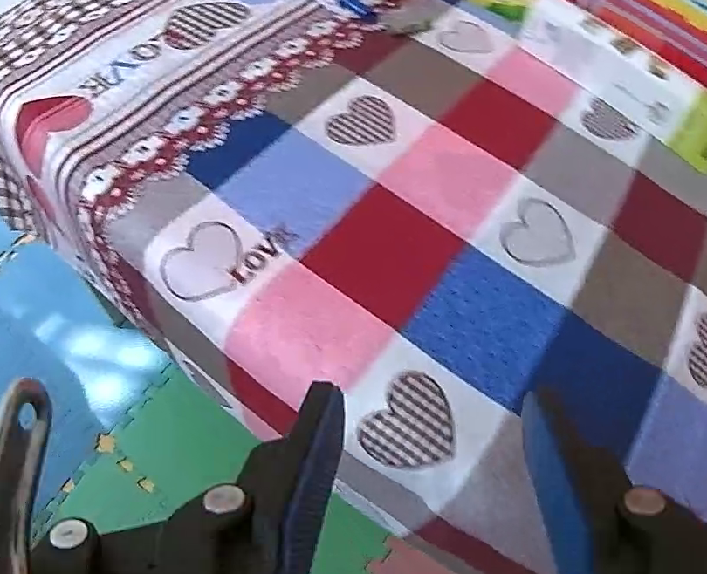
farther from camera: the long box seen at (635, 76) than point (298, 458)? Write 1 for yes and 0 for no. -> 1
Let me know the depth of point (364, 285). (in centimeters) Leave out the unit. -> 30.6
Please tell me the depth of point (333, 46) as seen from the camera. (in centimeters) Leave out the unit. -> 41.9
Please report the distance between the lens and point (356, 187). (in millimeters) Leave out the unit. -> 343
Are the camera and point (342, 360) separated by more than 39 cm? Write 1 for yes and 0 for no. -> 0
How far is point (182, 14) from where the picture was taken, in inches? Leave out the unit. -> 17.2
